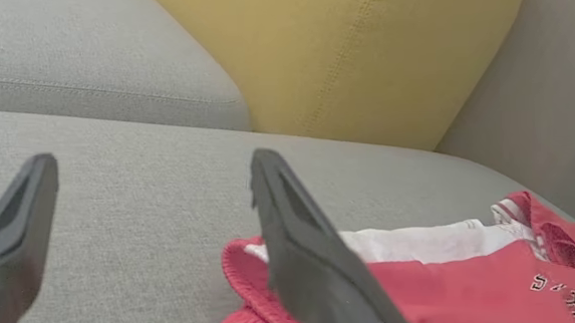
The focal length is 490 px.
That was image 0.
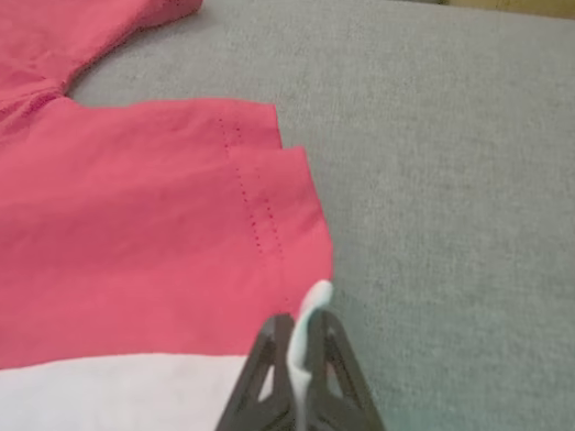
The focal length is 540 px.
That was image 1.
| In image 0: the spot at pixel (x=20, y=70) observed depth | 0.495 m |
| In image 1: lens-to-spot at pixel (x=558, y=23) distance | 0.295 m |
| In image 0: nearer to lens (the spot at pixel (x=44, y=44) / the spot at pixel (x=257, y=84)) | the spot at pixel (x=44, y=44) |
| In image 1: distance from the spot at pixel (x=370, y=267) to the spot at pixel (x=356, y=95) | 0.088 m |
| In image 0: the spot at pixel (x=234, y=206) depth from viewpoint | 0.361 m |
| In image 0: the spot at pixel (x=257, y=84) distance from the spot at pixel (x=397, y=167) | 0.279 m |
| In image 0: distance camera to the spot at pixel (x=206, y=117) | 0.652 m |
